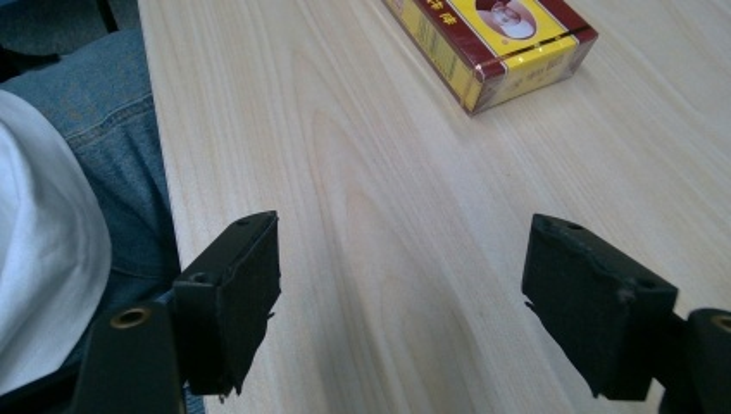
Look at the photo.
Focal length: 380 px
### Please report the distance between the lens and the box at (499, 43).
About 154 millimeters

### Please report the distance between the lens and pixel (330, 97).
About 173 millimeters

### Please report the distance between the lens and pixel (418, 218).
About 146 millimeters

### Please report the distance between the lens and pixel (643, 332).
About 63 millimeters

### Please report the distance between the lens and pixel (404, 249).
About 141 millimeters

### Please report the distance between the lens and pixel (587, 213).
About 147 millimeters

